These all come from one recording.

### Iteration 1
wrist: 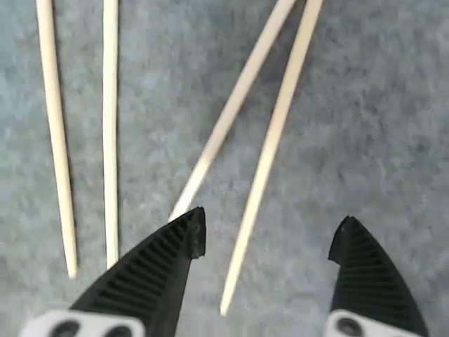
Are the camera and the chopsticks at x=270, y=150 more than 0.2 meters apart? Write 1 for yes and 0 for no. 0
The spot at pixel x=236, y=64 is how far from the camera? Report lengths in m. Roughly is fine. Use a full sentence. From where the picture was taken, the spot at pixel x=236, y=64 is about 0.14 meters away.
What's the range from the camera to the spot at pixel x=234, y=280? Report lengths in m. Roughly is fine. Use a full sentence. The depth of the spot at pixel x=234, y=280 is 0.17 meters.
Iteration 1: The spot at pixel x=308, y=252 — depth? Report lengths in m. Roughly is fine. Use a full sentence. The spot at pixel x=308, y=252 is at a depth of 0.16 meters.
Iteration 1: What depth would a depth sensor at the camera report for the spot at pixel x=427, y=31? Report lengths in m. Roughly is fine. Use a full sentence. The camera sees the spot at pixel x=427, y=31 at a depth of 0.13 meters.

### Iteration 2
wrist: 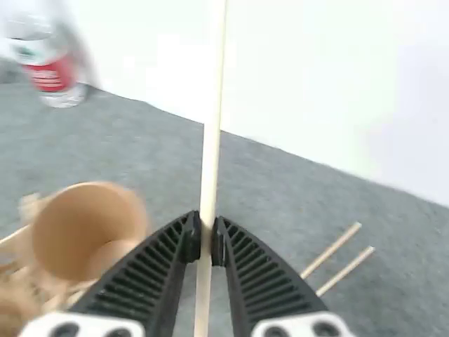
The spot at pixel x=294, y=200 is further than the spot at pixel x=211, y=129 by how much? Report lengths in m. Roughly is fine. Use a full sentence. Subtracting the depth of the spot at pixel x=211, y=129 from that of the spot at pixel x=294, y=200 gives 0.30 meters.

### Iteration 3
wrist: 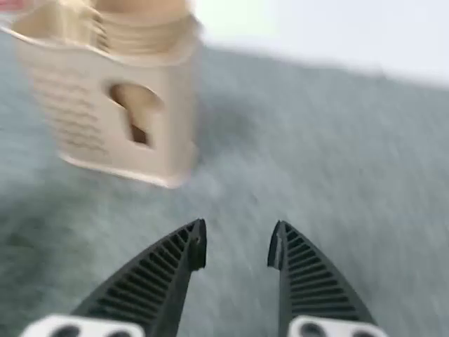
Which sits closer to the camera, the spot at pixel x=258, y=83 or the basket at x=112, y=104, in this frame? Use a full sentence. Between the spot at pixel x=258, y=83 and the basket at x=112, y=104, the lens is nearest to the basket at x=112, y=104.
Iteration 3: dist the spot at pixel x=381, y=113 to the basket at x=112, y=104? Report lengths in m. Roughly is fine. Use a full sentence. Taking depth into account, the spot at pixel x=381, y=113 and the basket at x=112, y=104 are 0.32 meters apart.
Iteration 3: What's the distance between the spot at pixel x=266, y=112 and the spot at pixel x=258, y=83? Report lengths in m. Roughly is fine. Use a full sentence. The straight-line distance between the spot at pixel x=266, y=112 and the spot at pixel x=258, y=83 is 0.06 meters.
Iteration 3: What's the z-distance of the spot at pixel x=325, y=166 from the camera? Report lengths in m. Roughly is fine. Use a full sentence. The distance between the lens and the spot at pixel x=325, y=166 is 0.35 meters.
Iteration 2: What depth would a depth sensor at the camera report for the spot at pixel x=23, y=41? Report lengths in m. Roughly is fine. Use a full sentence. The picture puts the spot at pixel x=23, y=41 at a depth of 0.44 meters.
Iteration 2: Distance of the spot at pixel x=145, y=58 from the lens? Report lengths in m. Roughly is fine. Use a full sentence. Looking through the camera, the spot at pixel x=145, y=58 is about 0.49 meters away.
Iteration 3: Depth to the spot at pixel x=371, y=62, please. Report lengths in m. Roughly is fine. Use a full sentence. From where the picture was taken, the spot at pixel x=371, y=62 is about 0.48 meters away.
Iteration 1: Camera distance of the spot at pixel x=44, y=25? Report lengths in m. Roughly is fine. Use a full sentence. The spot at pixel x=44, y=25 appears at a camera distance of 0.14 meters.
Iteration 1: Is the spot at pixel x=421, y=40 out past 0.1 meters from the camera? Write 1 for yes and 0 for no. 1
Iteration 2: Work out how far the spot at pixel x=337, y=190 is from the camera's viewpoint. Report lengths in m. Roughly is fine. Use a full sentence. The depth of the spot at pixel x=337, y=190 is 0.44 meters.
